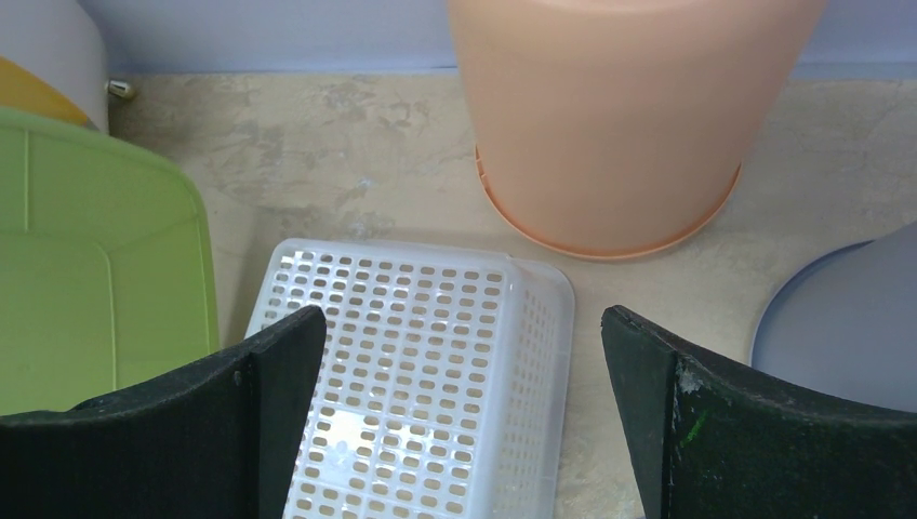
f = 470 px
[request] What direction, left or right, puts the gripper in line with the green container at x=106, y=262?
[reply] left
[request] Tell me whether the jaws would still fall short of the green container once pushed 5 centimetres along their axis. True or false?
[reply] true
